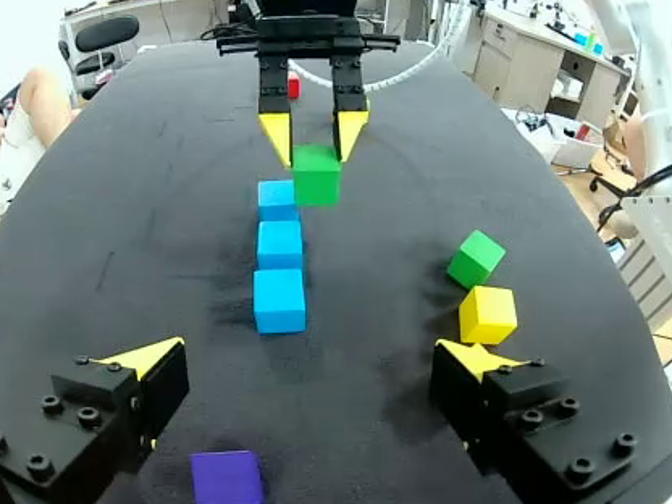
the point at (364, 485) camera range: 16.1 cm.
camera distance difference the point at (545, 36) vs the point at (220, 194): 108.1 cm.
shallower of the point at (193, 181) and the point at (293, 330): The point at (293, 330).
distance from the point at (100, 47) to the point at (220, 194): 147.7 cm.
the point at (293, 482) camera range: 15.9 cm.
